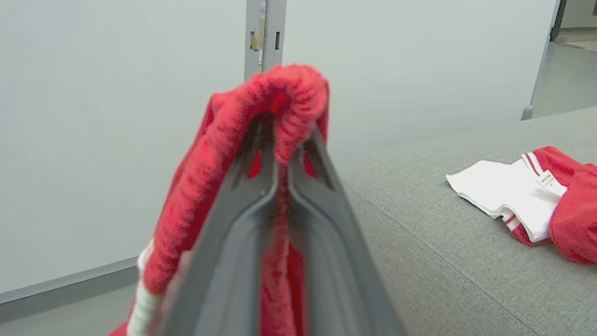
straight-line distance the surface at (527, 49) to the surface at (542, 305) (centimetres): 105.4
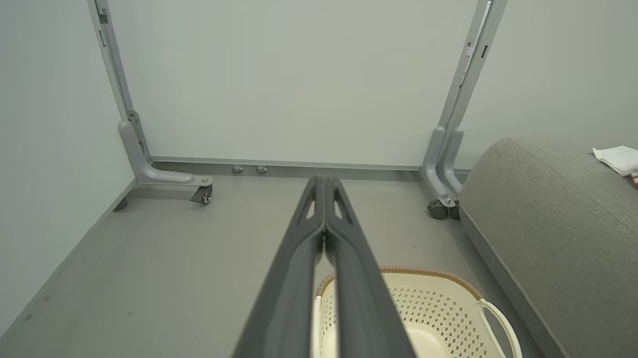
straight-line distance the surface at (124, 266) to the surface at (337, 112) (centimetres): 69.5
